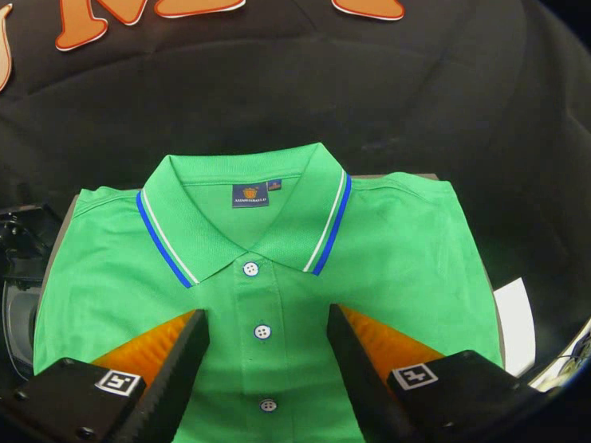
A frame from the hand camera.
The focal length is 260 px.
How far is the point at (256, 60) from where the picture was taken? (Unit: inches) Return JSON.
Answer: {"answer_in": 16.3}
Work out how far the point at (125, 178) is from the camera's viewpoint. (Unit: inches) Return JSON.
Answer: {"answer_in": 23.1}
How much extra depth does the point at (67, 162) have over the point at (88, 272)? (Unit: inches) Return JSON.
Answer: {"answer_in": 13.1}
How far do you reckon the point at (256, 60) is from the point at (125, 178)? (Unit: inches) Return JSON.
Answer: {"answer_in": 19.5}
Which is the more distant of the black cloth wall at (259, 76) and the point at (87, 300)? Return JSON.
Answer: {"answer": "black cloth wall at (259, 76)"}
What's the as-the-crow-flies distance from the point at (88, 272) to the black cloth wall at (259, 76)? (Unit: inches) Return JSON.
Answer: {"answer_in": 20.0}
